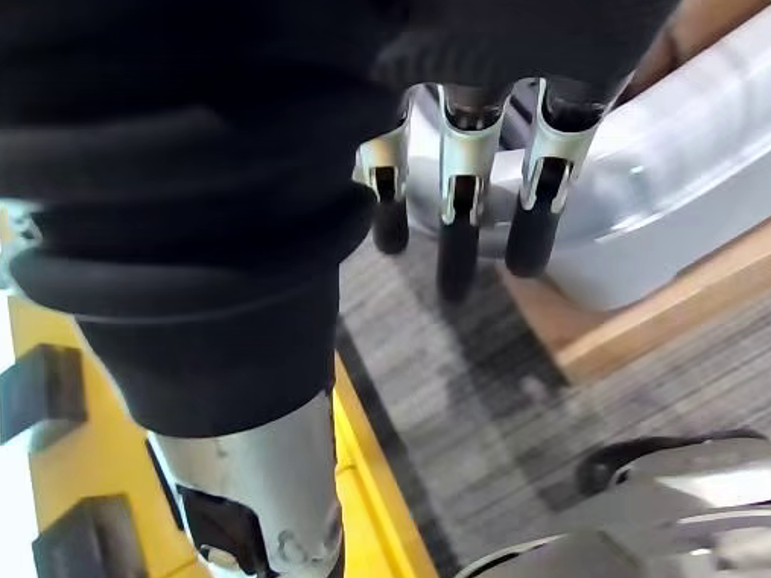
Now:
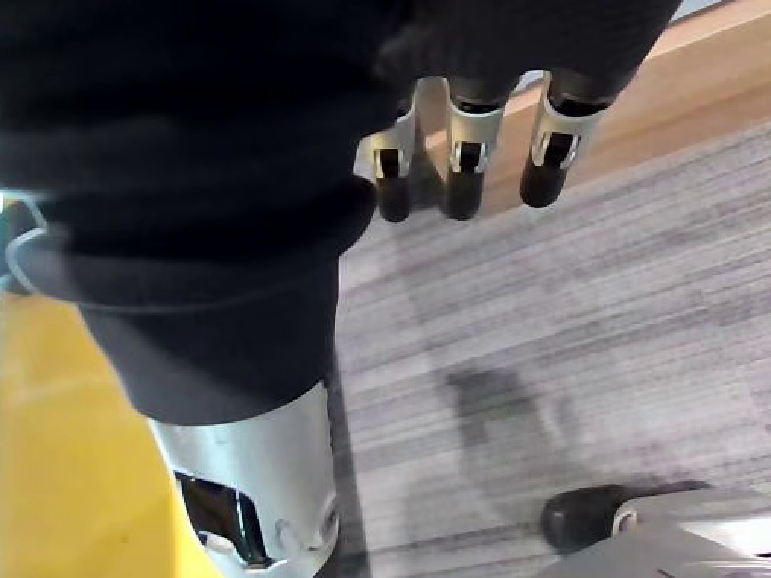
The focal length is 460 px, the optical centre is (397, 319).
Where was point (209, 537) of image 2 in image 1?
on the gripper
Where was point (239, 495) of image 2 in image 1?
on the gripper
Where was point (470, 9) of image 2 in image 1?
on the gripper
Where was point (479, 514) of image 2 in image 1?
out of view
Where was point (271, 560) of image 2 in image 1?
on the gripper
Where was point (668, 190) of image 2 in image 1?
out of view
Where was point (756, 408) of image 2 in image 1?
out of view
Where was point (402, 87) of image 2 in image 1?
on the gripper
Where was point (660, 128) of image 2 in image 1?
out of view
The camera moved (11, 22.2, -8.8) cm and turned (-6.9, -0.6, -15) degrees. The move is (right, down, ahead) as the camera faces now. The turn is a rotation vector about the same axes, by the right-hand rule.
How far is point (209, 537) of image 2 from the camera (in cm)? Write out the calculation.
Same point in image 1: it moves with the camera, so can't triangulate
Estimated depth ≈ 9.4 cm
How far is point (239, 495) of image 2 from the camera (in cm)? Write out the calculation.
Same point in image 1: it moves with the camera, so can't triangulate
Estimated depth ≈ 8.7 cm
